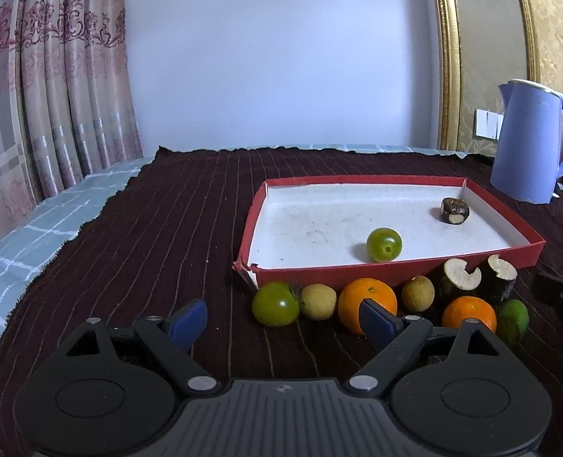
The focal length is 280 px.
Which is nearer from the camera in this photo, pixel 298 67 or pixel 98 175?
pixel 98 175

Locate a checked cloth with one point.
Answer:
(38, 223)

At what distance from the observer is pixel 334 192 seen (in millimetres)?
373

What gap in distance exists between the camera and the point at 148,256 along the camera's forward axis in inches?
11.05

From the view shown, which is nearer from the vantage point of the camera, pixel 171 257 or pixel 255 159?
pixel 171 257

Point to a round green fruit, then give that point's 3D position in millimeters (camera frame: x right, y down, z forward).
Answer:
(384, 245), at (94, 15, 238)

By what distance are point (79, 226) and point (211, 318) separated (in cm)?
34.4

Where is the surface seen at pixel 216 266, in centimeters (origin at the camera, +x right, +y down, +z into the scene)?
(-6.3, 3.7, 25.9)

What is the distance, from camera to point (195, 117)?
3.264 ft

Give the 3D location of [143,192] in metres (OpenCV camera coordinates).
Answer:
(-0.258, -0.068, 0.464)

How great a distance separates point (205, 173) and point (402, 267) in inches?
17.03

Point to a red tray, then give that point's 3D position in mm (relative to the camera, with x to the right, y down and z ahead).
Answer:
(359, 274), at (59, 35, 200)

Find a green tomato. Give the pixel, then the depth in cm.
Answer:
[275,303], 18.1 cm

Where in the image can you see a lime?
(513, 320)

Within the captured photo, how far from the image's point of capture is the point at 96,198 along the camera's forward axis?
0.482 m

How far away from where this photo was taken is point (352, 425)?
4.4 centimetres

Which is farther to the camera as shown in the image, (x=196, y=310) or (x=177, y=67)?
(x=177, y=67)

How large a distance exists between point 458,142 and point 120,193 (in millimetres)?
949

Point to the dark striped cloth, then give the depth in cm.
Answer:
(157, 230), 33.3 cm

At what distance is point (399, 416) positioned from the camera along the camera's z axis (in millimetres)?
44

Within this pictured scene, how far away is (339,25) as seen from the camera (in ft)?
2.375

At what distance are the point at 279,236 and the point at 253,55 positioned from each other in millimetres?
828

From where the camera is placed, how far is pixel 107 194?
49.2cm
